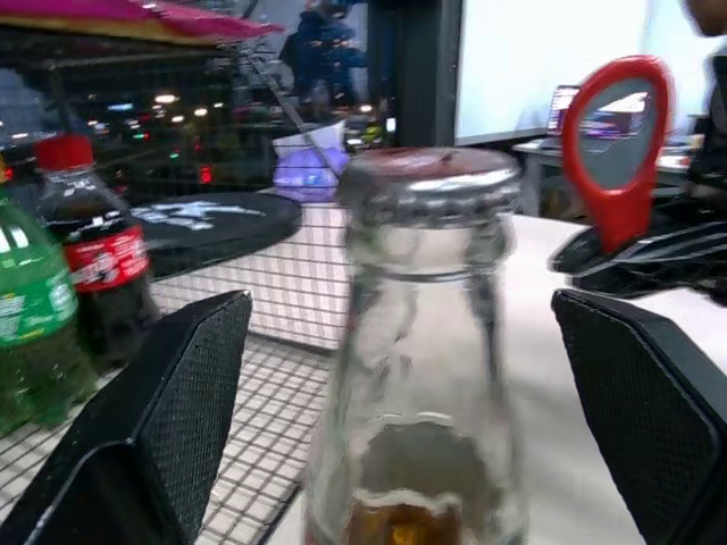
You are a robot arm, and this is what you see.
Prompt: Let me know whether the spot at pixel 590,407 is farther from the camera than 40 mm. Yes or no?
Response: Yes

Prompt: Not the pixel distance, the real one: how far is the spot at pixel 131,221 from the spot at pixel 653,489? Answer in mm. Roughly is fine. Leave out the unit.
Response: 315

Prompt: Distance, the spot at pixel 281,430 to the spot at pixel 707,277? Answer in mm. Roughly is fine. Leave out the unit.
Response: 217

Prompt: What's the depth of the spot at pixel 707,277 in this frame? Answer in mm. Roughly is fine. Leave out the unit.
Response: 160

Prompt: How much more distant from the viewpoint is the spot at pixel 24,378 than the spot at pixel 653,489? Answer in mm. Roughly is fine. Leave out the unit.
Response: 178

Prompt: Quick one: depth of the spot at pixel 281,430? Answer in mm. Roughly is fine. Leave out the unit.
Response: 259

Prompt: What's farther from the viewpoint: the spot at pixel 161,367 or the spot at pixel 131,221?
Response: spot at pixel 131,221

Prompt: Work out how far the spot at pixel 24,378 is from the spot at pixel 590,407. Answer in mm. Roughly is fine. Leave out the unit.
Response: 284

